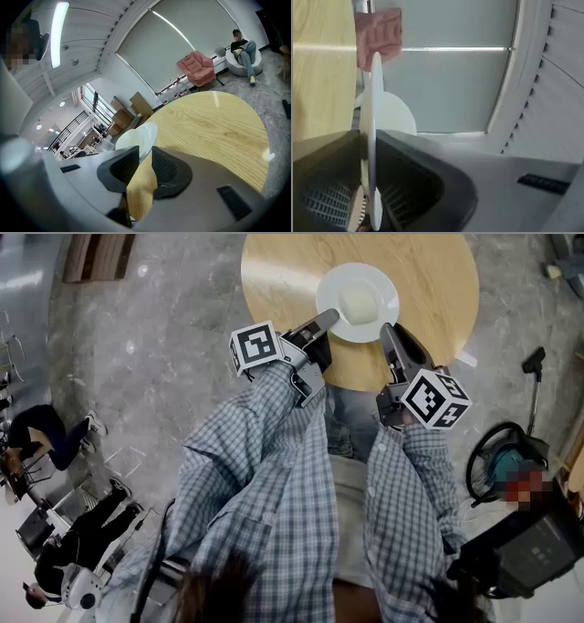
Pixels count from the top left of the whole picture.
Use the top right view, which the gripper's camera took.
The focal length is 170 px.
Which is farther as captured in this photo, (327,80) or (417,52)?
(417,52)

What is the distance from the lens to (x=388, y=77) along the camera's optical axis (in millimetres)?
2317

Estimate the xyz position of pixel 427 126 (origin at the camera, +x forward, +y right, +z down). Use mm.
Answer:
(3122, -187, 184)

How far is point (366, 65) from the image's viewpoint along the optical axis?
5.117 feet

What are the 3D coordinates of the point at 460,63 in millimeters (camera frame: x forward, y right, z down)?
(2429, 339, -716)

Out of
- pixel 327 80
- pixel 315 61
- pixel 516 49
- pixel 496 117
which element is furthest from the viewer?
pixel 496 117

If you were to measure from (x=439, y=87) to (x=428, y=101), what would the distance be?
0.933ft

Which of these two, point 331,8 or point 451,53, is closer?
point 331,8

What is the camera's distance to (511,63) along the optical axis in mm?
2578

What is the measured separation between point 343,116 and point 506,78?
9.007 feet

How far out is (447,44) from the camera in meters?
2.197

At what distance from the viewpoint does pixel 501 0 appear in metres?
1.970

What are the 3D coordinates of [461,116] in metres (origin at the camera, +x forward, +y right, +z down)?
(3.142, 0.395, 0.013)

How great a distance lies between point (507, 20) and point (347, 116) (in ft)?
8.147

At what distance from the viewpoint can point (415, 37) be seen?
79.19 inches

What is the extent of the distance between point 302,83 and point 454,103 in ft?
9.085

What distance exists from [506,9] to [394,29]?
1.548 meters

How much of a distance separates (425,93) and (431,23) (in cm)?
106.6

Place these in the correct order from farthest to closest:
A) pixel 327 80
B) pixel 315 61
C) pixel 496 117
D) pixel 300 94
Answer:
pixel 496 117, pixel 327 80, pixel 315 61, pixel 300 94

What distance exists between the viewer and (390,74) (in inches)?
90.26

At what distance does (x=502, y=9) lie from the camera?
80.86 inches

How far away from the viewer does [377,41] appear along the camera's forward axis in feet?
5.637

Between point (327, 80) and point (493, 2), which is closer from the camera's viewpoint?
point (327, 80)
